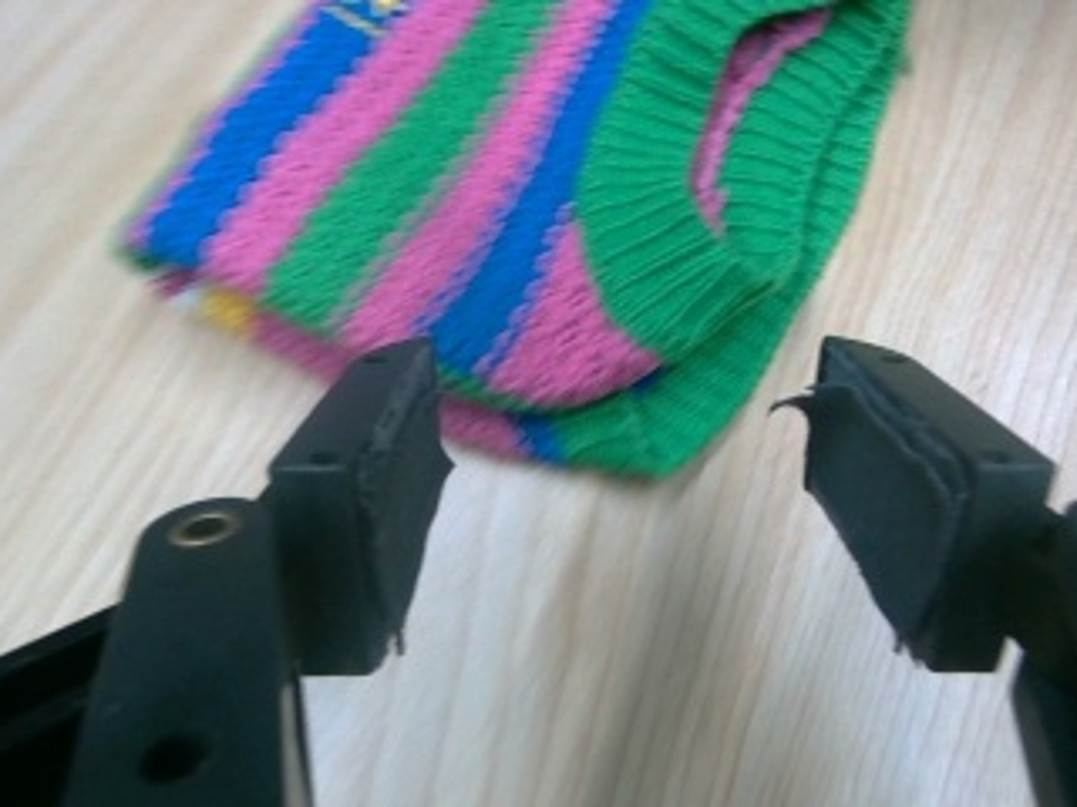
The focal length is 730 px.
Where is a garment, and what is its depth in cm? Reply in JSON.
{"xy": [533, 179], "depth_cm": 16.2}
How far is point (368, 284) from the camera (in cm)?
15.7
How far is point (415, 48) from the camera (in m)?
0.184
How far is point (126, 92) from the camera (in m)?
0.202
